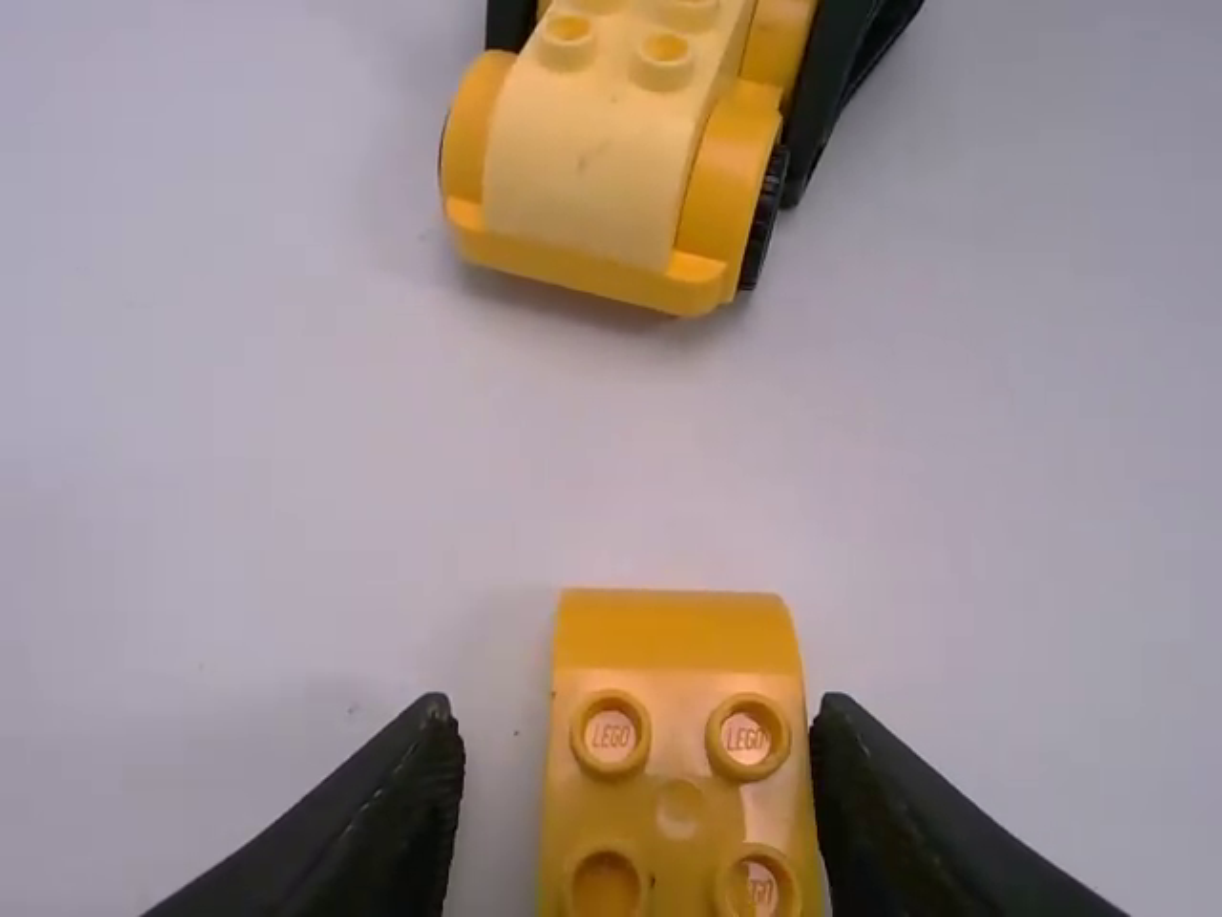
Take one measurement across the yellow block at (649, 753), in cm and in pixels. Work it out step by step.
True size ≈ 3.0 cm
Endpoints: (548, 753), (806, 753)
Size in the image = 806 - 548 = 258 px
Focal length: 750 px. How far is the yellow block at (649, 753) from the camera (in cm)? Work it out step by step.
Depth = focal length * true size / size in the image = 750 * 3.0 / 258 = 8.7 cm
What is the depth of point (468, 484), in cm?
12.8
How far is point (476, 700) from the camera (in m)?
0.11
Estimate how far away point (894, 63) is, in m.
0.19
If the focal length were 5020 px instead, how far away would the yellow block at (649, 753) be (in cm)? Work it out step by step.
Depth = focal length * true size / size in the image = 5020 * 3.0 / 258 = 58.4 cm
